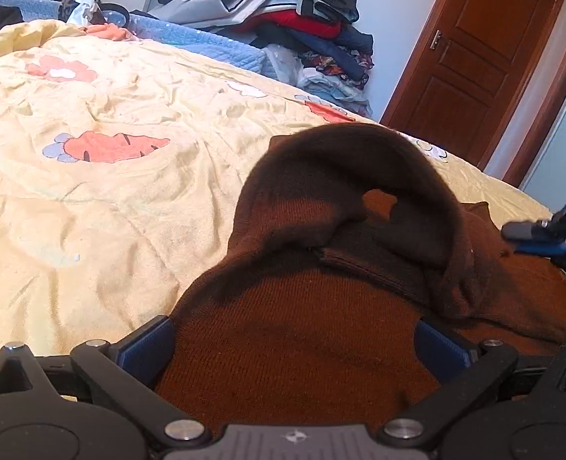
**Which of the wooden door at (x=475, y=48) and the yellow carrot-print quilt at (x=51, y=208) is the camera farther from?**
The wooden door

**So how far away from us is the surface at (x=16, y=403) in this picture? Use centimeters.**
5.6 cm

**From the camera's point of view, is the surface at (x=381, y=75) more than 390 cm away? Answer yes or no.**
No

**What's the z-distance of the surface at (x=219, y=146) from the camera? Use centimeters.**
31.4 cm

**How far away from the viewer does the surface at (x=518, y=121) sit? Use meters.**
2.208 m

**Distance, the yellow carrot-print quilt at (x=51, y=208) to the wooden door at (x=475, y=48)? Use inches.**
104.8 in

